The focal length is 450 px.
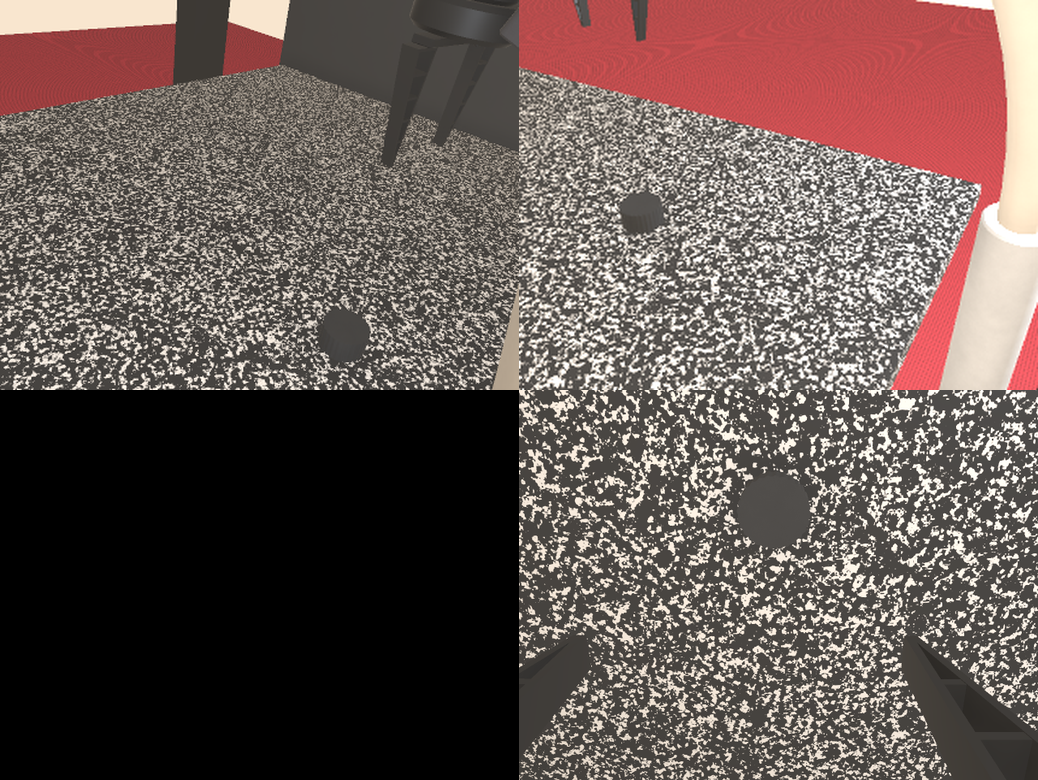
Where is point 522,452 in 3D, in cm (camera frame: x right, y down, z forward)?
(-18.7, -9.6, 33.0)

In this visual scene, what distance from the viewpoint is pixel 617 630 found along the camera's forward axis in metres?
0.380

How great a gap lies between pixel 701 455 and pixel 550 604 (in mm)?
178

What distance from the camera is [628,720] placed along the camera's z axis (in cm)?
41.3

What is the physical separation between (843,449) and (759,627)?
157 millimetres

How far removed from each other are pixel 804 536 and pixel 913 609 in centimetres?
11.1

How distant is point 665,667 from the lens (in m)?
0.392

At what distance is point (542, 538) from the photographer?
353 mm

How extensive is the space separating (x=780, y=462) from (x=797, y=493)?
3.4 centimetres

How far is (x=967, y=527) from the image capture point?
34.5 centimetres

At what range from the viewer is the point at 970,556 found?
1.157 feet

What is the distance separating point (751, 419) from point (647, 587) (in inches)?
6.15

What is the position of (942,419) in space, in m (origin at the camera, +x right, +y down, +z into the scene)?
(0.118, -0.119, 0.317)

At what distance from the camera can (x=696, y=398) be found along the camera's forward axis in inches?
12.39

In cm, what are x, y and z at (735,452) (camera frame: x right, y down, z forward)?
(-3.1, -9.7, 32.8)

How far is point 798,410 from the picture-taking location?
12.47 inches

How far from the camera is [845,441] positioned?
0.324m
